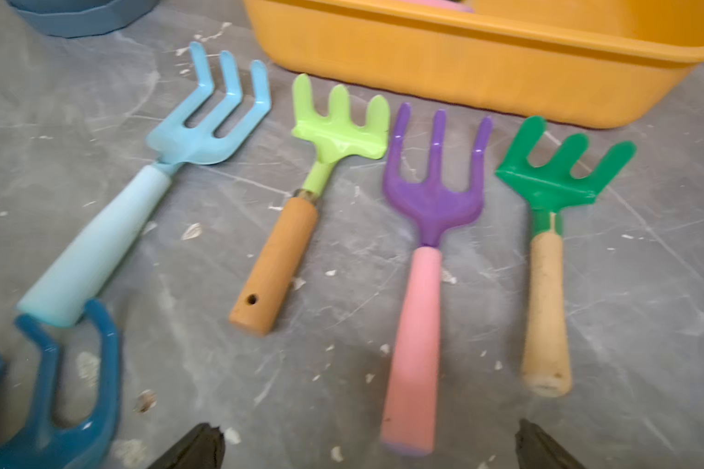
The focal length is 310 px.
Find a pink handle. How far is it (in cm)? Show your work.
Position in the image: (410, 405)
Edge pixels: (394, 349), (439, 352)
Apparent span = √((439 − 394)² + (352 − 349)²) = 45 px
Real span ≈ 2.4 cm
Depth = focal length × real span / apparent span = 310 × 2.4 / 45 = 16.5 cm
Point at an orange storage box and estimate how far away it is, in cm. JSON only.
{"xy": [576, 54], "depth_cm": 20.5}
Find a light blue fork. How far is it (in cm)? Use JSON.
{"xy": [71, 282], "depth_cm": 17.4}
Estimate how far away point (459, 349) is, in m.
0.18
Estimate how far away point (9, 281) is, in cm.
19.3
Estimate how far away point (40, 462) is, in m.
0.15
